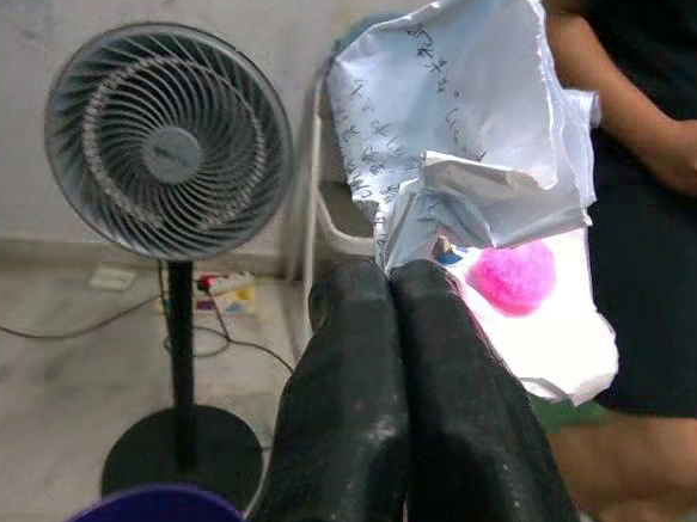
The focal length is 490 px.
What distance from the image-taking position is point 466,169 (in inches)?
4.16

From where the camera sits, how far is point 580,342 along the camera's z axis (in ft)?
0.432

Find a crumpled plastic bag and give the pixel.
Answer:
(470, 154)

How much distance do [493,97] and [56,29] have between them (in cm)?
129.9

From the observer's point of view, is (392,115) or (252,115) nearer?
(392,115)

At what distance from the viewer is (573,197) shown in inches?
3.90

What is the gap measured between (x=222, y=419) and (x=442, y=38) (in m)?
0.989

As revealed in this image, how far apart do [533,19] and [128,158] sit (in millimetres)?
513

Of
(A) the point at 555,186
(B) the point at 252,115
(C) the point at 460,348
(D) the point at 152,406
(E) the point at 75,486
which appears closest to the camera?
(C) the point at 460,348

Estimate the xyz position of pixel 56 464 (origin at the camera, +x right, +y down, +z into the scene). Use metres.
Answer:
(-0.531, 0.370, 0.879)

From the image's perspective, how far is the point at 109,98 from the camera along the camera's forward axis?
1.661 feet

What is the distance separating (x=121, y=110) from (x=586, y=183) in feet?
1.720

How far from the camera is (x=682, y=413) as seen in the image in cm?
54.0

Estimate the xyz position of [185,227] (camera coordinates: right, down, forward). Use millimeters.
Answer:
(-192, -39, 570)

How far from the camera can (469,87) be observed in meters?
0.120

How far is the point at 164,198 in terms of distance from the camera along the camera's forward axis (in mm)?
551

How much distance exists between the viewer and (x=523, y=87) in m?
0.109

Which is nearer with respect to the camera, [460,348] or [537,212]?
[460,348]
